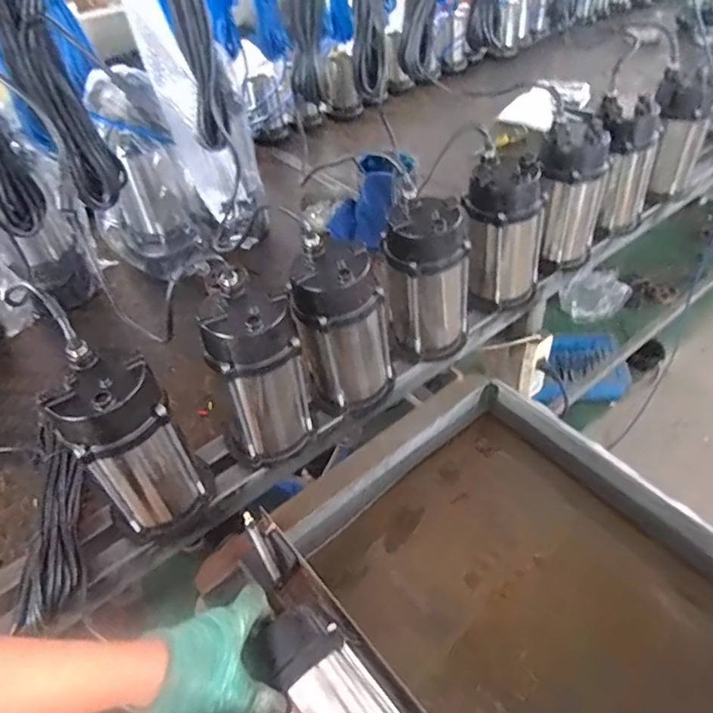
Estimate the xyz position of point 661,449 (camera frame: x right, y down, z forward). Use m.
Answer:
(0.984, 0.300, 1.764)

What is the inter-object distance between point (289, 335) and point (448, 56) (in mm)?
1694

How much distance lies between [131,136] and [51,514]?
2.184ft

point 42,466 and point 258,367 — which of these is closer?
point 258,367

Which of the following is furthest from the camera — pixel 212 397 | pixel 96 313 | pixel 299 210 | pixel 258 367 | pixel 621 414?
pixel 621 414

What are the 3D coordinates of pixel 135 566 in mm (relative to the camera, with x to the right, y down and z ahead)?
(-308, 292, 768)

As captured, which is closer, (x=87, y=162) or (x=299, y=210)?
(x=87, y=162)

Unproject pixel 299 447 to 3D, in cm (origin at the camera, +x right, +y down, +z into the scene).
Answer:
(-8.6, 13.8, 83.7)

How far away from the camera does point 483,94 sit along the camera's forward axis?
204.3 cm

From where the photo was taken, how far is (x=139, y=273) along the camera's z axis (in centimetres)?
124.6

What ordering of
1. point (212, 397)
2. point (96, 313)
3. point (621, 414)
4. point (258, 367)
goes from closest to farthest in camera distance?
1. point (258, 367)
2. point (212, 397)
3. point (96, 313)
4. point (621, 414)

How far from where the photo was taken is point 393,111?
2.00m

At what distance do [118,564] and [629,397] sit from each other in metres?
1.71

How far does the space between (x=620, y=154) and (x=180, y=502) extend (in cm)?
100.0

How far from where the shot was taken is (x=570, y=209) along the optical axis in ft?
3.36

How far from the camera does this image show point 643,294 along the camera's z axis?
232.8 centimetres

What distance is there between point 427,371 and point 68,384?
1.904 ft

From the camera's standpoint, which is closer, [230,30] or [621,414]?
[230,30]

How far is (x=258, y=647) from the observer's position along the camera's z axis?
1.774ft

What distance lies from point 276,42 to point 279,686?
1.33m

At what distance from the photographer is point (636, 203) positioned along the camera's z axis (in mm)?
1168

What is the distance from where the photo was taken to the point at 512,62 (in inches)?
80.52

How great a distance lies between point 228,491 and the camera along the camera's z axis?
80.9 cm
